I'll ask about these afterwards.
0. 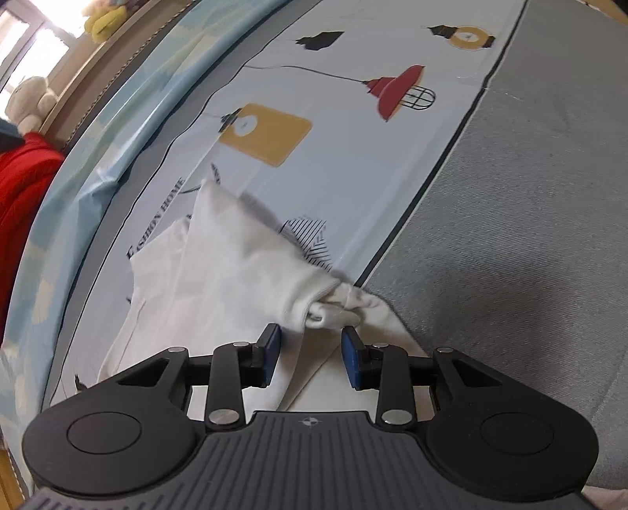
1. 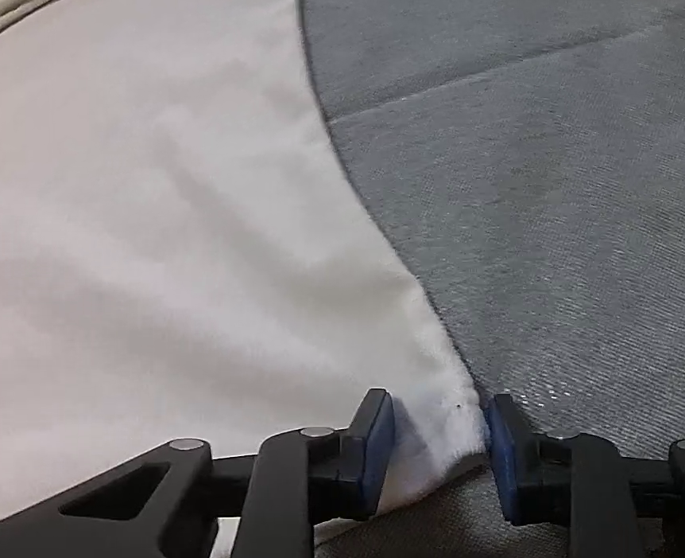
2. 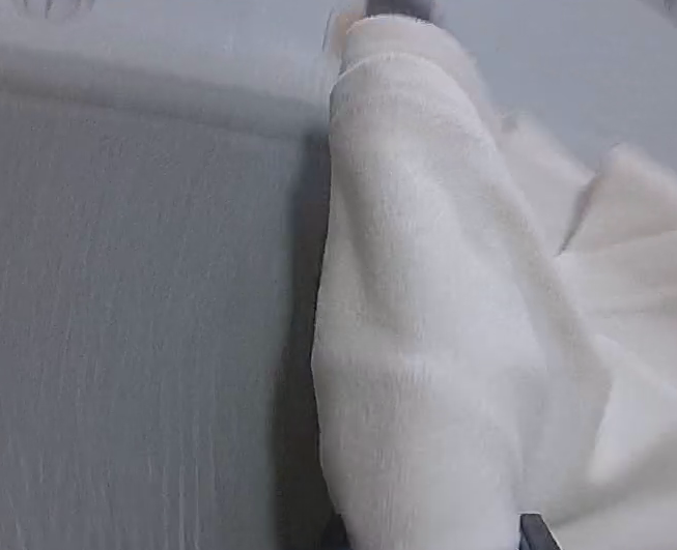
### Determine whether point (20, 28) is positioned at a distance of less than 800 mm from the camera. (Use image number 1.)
Yes.

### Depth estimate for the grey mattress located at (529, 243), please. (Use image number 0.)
Depth: 158 mm.

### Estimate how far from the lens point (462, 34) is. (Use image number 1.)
Around 226 mm.

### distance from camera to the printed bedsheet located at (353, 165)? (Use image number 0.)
Estimated at 230 mm.

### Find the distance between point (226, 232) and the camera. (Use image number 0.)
Somewhere near 188 mm.

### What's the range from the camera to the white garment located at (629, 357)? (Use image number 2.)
189 mm from the camera.

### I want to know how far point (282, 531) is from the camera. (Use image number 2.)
196 mm.

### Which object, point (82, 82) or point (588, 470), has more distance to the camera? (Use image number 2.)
Point (82, 82), by depth.

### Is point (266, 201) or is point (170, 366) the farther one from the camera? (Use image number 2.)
Point (266, 201) is more distant.

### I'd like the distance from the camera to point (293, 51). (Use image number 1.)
Roughly 244 mm from the viewpoint.

